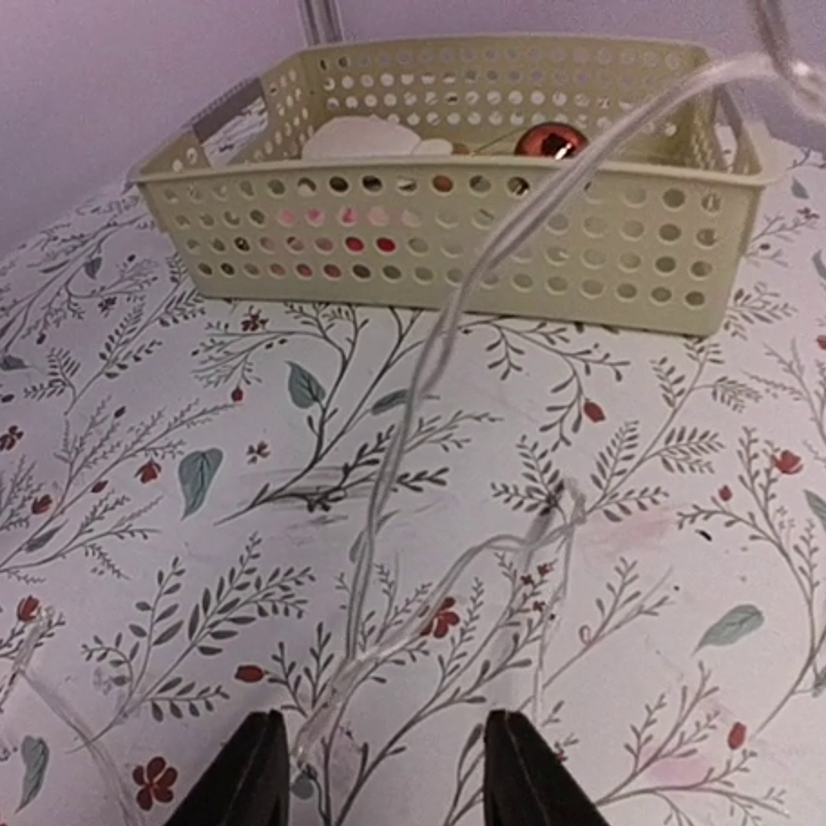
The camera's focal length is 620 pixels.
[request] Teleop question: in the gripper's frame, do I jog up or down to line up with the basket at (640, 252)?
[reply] up
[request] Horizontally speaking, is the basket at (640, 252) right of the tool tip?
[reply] yes
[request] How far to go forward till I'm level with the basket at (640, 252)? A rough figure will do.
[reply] ~0.17 m
